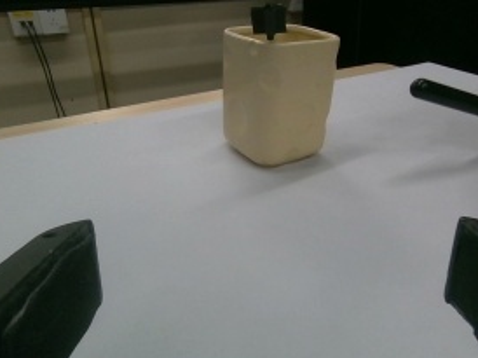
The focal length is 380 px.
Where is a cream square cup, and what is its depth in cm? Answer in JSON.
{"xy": [279, 70], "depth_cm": 29.4}
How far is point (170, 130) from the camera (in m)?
0.42
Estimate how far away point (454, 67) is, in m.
1.16
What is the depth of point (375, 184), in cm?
33.2
